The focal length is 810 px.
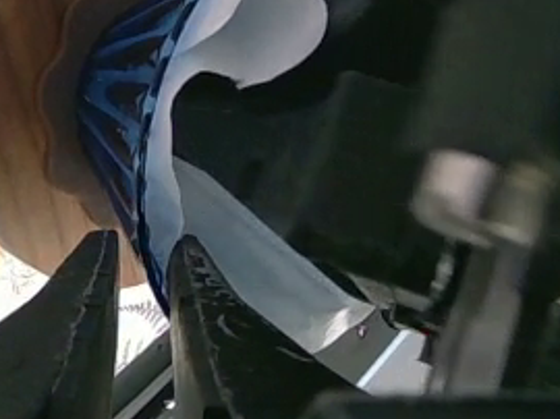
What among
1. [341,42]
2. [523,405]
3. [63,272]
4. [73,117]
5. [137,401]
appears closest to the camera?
[523,405]

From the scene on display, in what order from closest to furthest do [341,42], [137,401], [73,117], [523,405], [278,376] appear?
[523,405] → [278,376] → [341,42] → [73,117] → [137,401]

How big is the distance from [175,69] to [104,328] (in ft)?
0.147

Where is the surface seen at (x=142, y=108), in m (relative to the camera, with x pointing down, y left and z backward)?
(-0.017, 0.024, -0.137)

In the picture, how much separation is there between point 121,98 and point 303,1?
3.9 cm

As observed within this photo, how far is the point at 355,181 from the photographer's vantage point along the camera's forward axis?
0.300ft

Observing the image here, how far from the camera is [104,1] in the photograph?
175 mm

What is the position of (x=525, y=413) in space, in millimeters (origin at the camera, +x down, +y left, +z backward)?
(8, -10, -36)

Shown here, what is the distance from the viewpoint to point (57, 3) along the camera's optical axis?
6.57 inches

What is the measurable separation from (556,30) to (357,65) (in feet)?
0.309

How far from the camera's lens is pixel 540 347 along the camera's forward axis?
91 millimetres

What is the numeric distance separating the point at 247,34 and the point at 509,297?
0.065 meters

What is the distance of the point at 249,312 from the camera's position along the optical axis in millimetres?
104

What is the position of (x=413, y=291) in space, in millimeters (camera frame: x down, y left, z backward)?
(9, -14, -91)

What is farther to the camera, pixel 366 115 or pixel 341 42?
pixel 341 42

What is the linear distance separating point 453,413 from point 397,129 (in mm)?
59

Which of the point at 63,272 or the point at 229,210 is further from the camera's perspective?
the point at 229,210

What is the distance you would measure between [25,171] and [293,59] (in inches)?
2.80

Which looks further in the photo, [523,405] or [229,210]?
[229,210]

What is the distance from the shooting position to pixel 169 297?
0.438 feet

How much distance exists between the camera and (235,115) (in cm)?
14.2

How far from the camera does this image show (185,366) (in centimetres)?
10.1

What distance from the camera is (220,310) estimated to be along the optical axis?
0.104 m
